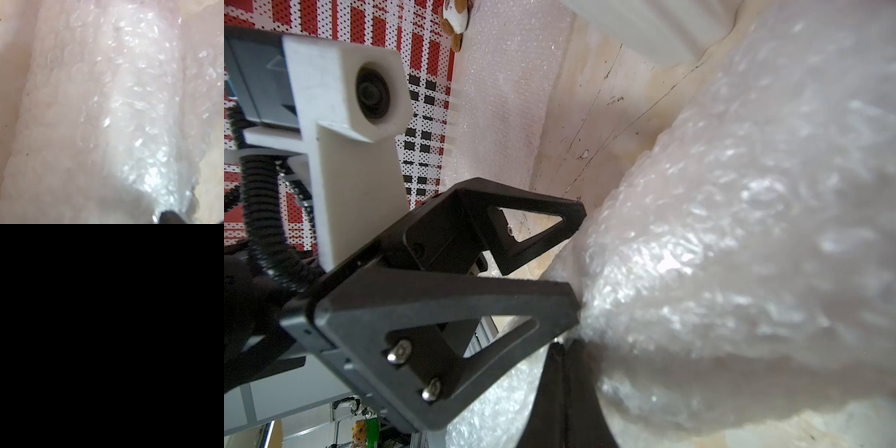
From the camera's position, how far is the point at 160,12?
13.8 centimetres

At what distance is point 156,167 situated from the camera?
11.6 centimetres

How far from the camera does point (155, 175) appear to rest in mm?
115

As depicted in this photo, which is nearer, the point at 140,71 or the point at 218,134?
the point at 140,71

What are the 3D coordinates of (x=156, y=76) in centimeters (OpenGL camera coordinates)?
(2.0, 1.6, -12.5)

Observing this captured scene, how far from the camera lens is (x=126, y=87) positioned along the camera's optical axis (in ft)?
0.384

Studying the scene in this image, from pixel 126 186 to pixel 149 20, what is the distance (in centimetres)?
7.5

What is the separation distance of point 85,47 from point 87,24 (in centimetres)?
1.2

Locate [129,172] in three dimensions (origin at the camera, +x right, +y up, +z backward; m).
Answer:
(0.006, -0.022, -0.109)

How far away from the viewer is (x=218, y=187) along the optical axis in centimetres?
32.6

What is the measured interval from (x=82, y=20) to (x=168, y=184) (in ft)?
0.257

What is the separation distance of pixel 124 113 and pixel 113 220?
0.127ft

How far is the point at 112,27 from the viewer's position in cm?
12.2

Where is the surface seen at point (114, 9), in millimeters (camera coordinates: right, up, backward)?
(1, 48, -125)

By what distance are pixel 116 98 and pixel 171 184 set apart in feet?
0.132

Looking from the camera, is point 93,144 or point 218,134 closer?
point 93,144

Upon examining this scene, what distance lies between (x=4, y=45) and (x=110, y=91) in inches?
3.02

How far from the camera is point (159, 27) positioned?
0.440ft

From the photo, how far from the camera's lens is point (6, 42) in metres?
0.147

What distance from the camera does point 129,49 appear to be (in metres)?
0.122
